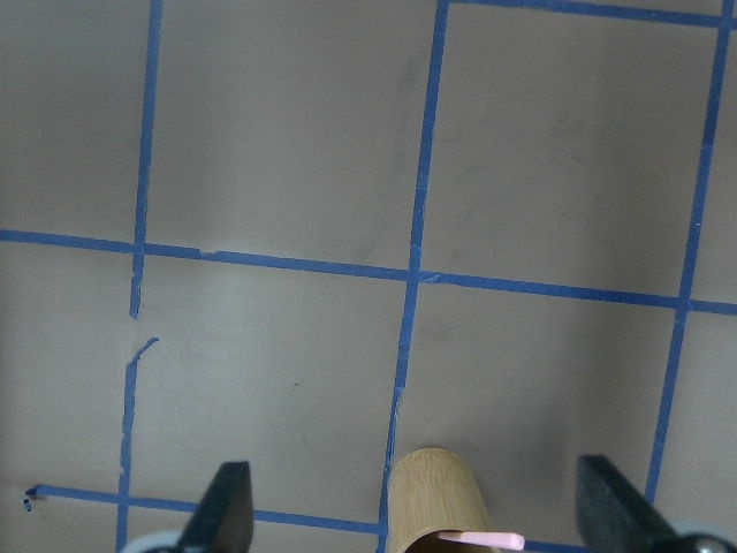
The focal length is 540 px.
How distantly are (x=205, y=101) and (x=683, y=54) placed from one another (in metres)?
0.40

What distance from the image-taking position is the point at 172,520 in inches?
19.72

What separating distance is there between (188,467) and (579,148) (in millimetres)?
450

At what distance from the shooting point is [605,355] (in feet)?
1.55

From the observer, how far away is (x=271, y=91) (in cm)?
45.8

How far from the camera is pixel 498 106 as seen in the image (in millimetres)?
453

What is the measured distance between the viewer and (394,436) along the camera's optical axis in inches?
19.14

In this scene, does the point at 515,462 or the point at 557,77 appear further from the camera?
the point at 515,462

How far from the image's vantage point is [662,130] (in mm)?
451

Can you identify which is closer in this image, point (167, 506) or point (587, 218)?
point (587, 218)

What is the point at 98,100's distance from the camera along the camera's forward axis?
46.4cm

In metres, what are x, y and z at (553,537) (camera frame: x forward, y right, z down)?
(0.490, 0.167, 0.239)

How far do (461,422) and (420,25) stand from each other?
0.34 m

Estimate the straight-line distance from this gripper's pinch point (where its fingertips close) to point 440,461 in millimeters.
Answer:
317

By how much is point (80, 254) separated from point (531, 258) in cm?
40.0

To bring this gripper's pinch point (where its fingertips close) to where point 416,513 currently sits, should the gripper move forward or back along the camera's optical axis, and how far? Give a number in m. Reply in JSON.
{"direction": "forward", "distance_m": 0.227}

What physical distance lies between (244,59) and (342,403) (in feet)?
1.02

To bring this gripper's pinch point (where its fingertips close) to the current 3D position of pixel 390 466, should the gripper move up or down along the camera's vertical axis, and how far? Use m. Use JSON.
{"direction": "down", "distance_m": 0.116}

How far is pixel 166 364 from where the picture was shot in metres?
0.49

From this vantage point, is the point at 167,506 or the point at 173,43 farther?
the point at 167,506

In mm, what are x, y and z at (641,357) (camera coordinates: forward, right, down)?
(471, 239, 71)

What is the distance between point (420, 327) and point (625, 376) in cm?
18.6

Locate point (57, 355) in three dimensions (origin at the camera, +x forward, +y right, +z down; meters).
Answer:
(0.489, -0.287, 0.072)

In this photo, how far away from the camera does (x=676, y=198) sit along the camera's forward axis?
45.6 centimetres

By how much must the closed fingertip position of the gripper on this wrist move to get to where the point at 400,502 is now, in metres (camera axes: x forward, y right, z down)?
(0.258, 0.011, 0.119)
